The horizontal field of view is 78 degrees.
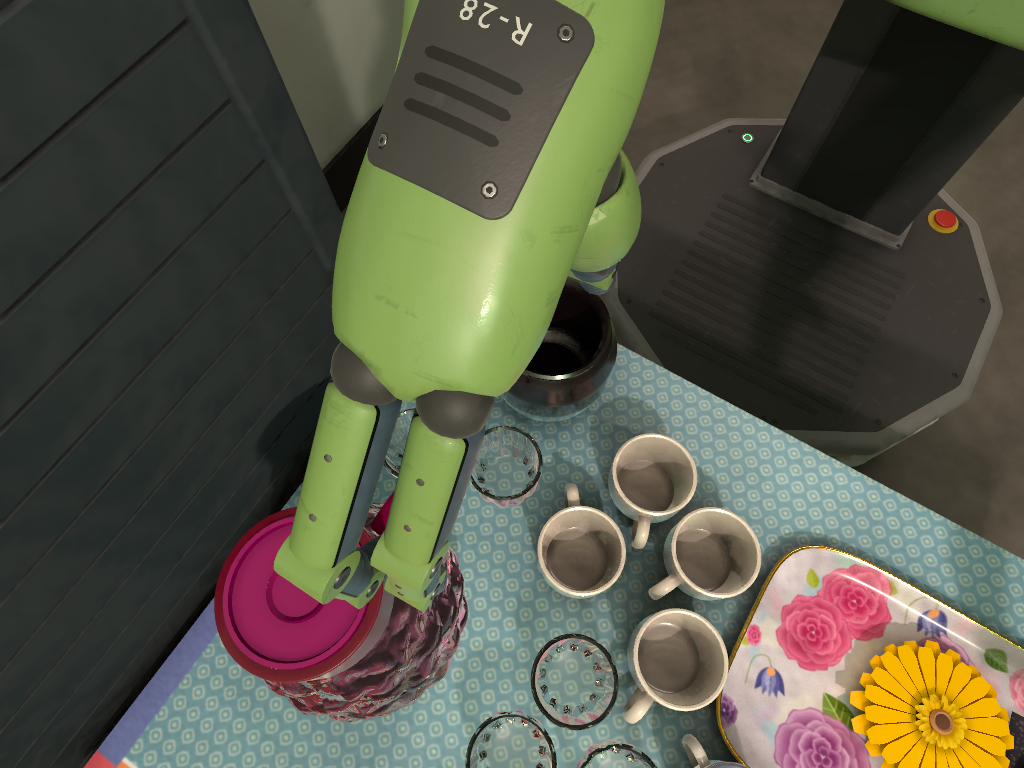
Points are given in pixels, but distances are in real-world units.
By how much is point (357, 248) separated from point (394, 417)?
0.129 ft

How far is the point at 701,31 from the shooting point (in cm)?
158.3

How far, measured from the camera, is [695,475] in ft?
1.51

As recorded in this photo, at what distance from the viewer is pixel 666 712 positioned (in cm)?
45.2

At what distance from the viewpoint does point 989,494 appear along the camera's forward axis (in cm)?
111.8

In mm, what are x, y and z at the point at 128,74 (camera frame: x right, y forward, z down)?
(-153, 251, -123)

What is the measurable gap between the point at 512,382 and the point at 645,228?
97.1 cm

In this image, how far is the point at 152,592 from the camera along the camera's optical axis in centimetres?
44.8

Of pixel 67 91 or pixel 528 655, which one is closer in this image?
pixel 67 91

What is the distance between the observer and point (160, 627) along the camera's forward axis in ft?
1.57

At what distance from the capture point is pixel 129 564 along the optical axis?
40.7 centimetres

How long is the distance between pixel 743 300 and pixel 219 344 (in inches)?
32.30

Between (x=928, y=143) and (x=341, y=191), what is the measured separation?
106.3cm

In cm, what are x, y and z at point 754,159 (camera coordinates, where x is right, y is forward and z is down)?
(42.0, 109.4, -38.9)

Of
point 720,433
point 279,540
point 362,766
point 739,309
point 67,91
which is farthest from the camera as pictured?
point 739,309

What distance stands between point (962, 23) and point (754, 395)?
54.0 centimetres

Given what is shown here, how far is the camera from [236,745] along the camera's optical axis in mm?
452

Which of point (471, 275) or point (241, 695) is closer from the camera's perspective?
point (471, 275)

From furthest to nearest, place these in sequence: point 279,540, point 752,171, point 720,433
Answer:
point 752,171 → point 720,433 → point 279,540

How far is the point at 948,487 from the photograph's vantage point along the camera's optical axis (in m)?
1.12

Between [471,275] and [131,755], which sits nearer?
[471,275]

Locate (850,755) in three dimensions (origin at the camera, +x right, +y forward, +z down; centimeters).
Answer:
(23.4, 43.6, 25.6)

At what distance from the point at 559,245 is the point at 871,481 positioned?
1.609 ft
